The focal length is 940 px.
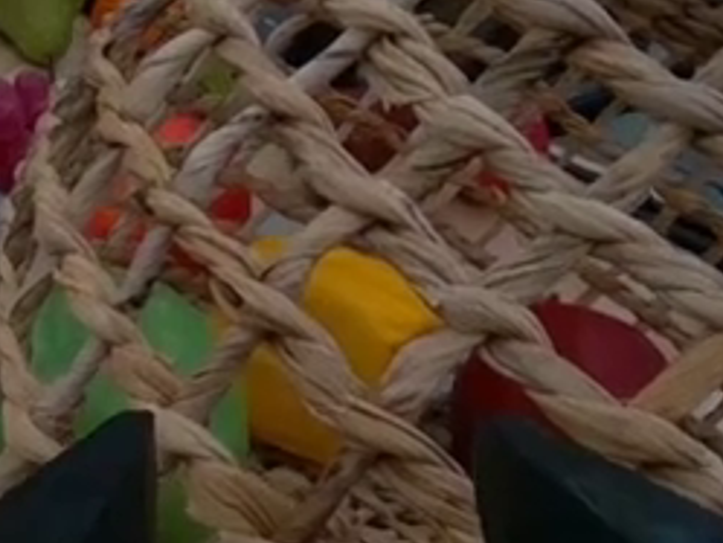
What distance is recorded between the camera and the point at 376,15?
5.96 inches

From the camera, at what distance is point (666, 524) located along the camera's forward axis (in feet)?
0.258

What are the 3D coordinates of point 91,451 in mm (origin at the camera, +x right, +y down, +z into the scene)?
(-27, 18, 90)

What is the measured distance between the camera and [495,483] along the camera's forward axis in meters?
0.101

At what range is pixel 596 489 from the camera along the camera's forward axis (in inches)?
3.35

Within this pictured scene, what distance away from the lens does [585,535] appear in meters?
0.082

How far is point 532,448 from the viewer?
95 mm

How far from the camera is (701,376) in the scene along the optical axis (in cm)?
11.8

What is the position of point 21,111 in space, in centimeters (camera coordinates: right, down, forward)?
(-15.5, -7.3, 41.4)

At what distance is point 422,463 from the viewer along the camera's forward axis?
0.123 meters

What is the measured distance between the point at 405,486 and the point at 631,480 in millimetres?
41

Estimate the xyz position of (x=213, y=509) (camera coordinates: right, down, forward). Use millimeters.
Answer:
(-21, 34, 130)

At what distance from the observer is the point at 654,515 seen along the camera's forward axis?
80mm

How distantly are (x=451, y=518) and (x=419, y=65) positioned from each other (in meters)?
0.069
